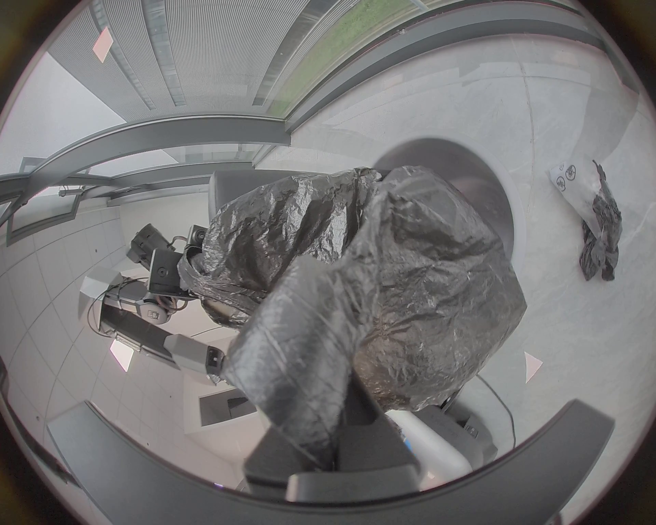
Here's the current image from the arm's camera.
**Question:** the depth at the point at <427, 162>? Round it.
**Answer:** About 35 centimetres

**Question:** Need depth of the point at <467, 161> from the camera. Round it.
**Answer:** About 27 centimetres

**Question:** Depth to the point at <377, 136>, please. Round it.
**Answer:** About 45 centimetres

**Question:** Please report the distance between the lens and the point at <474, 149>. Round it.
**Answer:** About 25 centimetres

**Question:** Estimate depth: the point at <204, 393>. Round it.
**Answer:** About 352 centimetres

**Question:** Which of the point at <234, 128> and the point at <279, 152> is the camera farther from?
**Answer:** The point at <279, 152>

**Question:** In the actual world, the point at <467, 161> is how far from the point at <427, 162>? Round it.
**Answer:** About 10 centimetres

